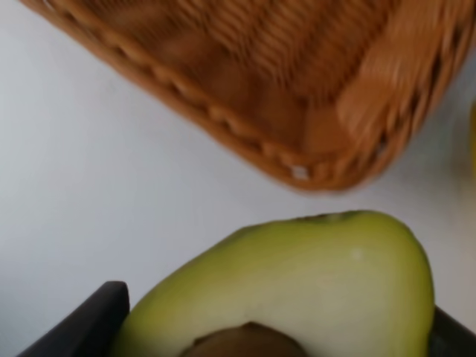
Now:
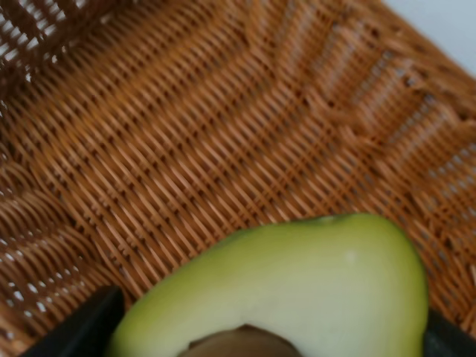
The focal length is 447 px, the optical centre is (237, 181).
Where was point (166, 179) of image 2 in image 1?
out of view
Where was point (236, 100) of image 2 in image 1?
out of view
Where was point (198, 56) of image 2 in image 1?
out of view
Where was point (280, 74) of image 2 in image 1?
out of view
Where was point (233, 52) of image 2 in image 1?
out of view
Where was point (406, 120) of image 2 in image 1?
out of view
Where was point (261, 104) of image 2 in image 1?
out of view
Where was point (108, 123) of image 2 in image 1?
out of view
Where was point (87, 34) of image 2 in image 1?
out of view
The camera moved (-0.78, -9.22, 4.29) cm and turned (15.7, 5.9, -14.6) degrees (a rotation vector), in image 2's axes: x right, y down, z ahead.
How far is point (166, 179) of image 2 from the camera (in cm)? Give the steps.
In image 1: out of view, so can't triangulate
Depth by eye ≈ 22.1 cm
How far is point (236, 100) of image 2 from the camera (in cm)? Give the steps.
In image 1: out of view, so can't triangulate
Depth by eye ≈ 23.0 cm
